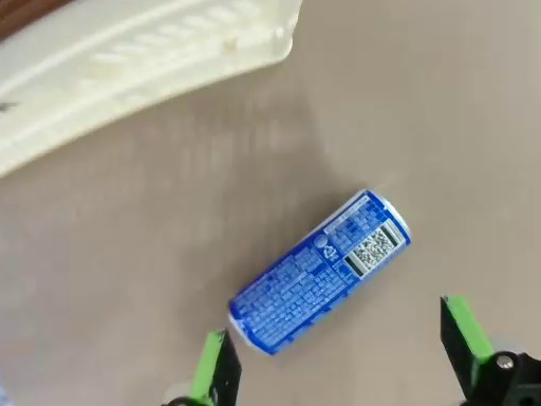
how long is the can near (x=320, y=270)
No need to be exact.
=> Maybe 13 cm.
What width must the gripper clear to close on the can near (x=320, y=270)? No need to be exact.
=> I'd put it at 5 cm.
